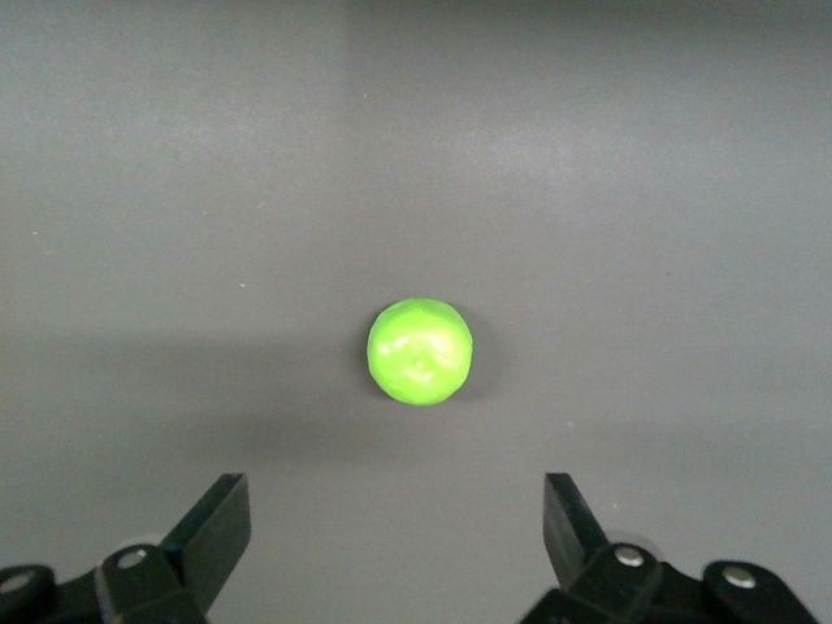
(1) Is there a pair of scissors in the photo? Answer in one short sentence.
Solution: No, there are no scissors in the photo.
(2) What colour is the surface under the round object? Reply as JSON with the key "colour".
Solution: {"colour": "grey"}
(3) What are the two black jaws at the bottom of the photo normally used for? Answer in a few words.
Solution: Gripping and picking up objects.
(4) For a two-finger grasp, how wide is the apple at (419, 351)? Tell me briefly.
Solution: Best guess: 7.4 cm.
